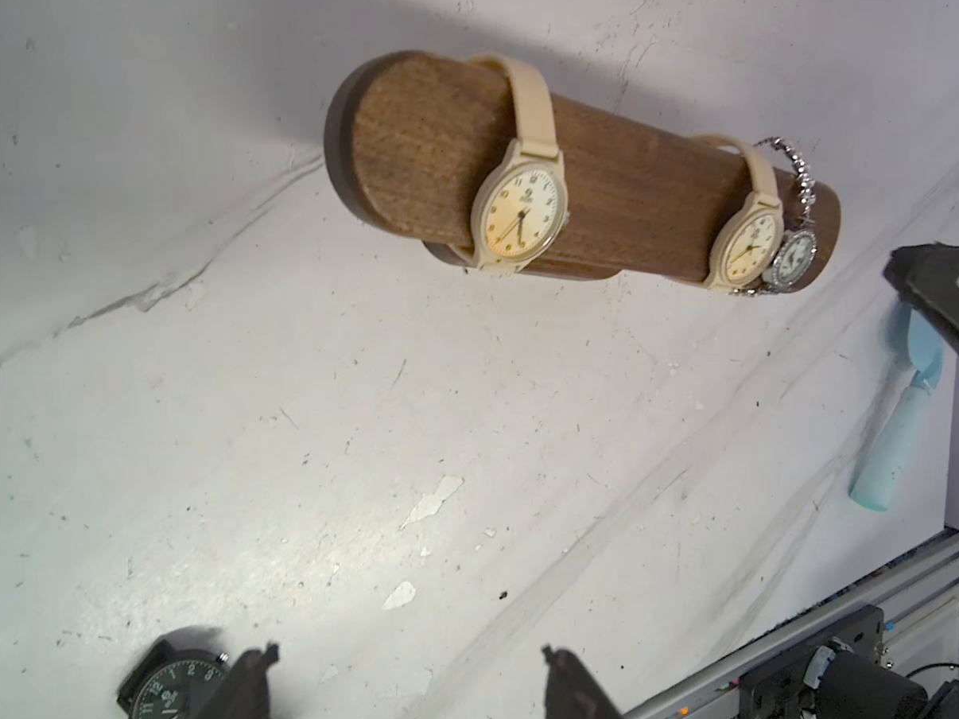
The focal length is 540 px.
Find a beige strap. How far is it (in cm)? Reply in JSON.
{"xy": [530, 91], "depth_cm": 16.4}
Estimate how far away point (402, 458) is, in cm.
26.0
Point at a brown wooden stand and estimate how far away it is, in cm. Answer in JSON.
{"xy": [419, 120], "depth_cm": 15.5}
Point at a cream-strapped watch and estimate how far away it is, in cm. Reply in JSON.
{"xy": [519, 213], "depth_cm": 16.9}
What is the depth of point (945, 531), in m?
0.593
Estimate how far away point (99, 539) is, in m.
0.204
